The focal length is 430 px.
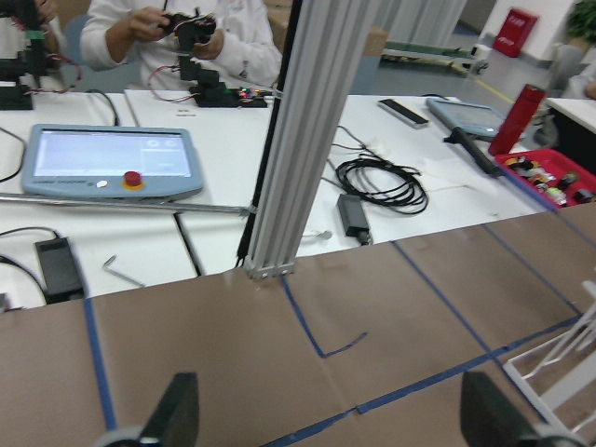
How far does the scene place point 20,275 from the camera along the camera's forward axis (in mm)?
587

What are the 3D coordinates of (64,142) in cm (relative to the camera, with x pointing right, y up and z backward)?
(-43.5, 15.2, -79.7)

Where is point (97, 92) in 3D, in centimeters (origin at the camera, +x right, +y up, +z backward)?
(-47.6, 31.2, -101.3)

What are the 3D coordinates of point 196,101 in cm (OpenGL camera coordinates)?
(-26.6, 31.7, -110.0)

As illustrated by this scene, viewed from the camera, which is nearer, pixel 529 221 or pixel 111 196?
pixel 111 196

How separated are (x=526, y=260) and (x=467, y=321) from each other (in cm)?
24.4

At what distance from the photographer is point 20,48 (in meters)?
0.92

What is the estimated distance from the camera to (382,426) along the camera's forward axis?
1.613 feet

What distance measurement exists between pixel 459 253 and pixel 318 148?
415 mm

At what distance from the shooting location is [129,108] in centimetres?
100.4

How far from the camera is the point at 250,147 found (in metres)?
1.00

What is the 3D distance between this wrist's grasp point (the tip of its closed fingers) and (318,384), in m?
0.38

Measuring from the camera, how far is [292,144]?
455 millimetres

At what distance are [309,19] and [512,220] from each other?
703 mm

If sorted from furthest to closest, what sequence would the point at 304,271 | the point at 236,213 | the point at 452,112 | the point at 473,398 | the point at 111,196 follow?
the point at 452,112
the point at 236,213
the point at 111,196
the point at 304,271
the point at 473,398

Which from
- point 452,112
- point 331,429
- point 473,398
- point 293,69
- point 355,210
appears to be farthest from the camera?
point 452,112

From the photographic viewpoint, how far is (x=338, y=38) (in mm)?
395

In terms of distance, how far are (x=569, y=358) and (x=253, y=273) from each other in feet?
1.59

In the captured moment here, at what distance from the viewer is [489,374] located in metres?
0.58

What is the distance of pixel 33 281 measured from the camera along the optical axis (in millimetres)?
580

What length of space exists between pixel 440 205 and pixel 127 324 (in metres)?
0.76

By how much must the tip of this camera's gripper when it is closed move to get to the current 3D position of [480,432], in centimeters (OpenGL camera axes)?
(4.2, -0.5, 3.0)

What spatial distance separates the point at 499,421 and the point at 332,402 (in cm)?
40.9

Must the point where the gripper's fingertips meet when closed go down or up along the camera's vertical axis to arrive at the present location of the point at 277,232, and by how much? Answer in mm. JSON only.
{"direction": "up", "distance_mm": 49}

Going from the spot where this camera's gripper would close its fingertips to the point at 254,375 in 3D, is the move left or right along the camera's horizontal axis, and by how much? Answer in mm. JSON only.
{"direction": "left", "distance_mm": 65}

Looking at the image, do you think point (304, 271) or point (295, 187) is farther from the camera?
point (304, 271)
